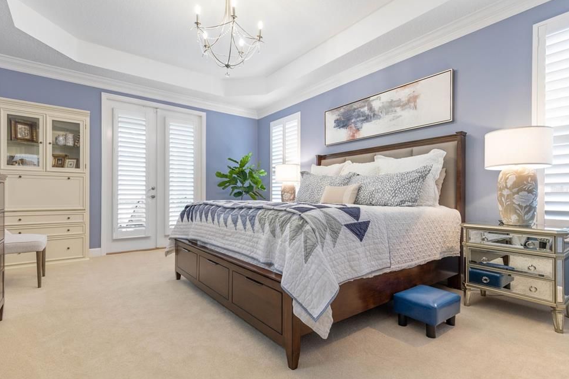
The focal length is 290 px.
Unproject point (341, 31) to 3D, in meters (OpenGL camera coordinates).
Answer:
(0.68, 1.92, -3.47)

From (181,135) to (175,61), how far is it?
119 centimetres

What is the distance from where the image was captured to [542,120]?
91.9 inches

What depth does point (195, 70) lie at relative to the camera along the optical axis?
459 cm

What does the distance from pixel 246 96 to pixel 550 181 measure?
414cm

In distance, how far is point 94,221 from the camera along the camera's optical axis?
13.6ft

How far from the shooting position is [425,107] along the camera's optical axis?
122 inches

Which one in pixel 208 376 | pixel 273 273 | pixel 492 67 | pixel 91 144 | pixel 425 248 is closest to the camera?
pixel 208 376

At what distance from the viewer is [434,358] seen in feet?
5.06

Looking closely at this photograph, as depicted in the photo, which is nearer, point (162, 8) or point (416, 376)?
point (416, 376)

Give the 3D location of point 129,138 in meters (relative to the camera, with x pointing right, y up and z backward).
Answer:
(-2.44, 0.80, -4.44)

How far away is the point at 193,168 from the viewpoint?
512 centimetres

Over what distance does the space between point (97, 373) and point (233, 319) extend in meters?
0.84

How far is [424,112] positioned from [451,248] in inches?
58.4

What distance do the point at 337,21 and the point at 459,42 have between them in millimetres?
1303

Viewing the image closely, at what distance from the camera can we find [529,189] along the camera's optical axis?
2.12 m

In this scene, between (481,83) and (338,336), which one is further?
(481,83)

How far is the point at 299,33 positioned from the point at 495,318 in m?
3.47

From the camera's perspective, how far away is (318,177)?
3.39 m

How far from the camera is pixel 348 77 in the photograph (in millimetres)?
3972

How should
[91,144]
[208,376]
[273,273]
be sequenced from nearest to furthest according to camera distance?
1. [208,376]
2. [273,273]
3. [91,144]

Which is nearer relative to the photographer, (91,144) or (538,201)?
(538,201)

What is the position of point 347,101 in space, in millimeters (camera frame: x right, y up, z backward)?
(884, 1236, -4012)
